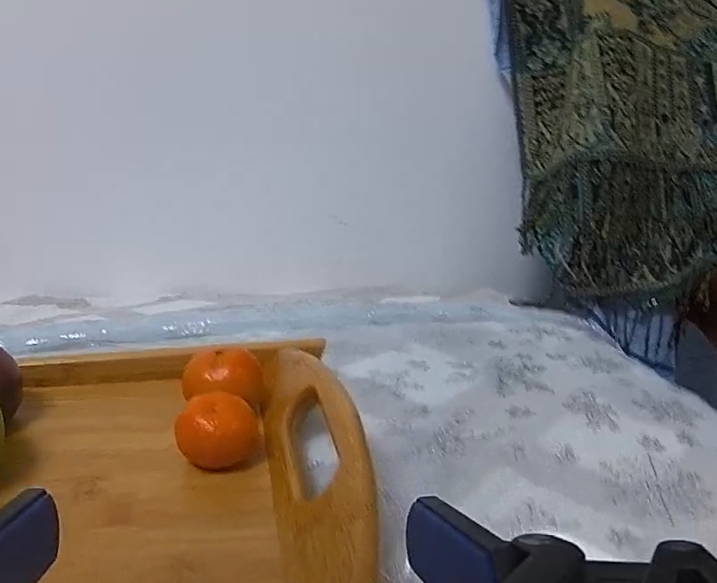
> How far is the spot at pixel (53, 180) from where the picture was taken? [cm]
68.7 centimetres
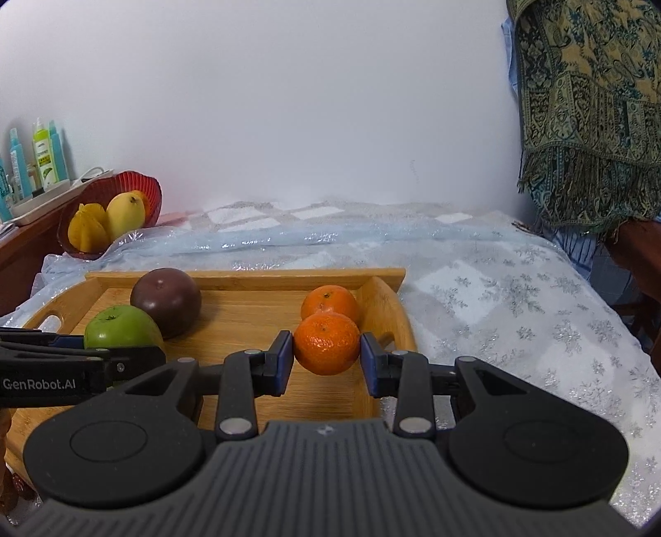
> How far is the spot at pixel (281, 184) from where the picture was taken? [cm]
61.7 centimetres
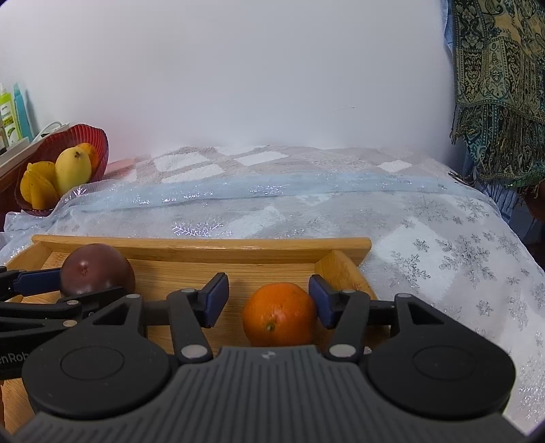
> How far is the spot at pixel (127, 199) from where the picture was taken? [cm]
30.2 centimetres
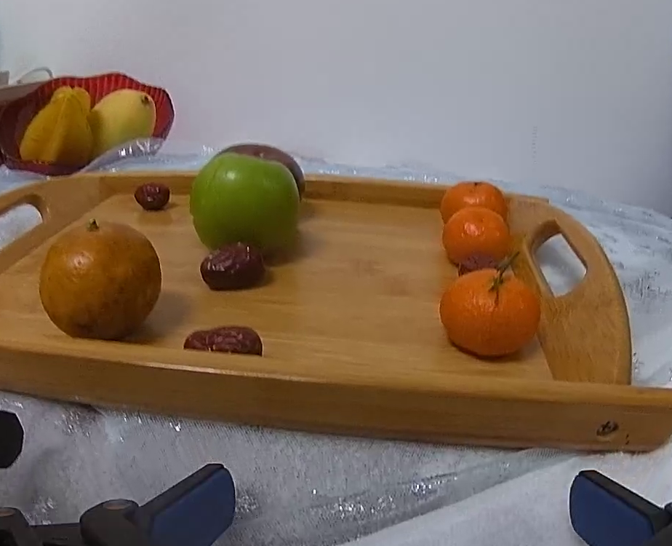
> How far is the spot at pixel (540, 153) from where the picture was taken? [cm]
71.9 centimetres
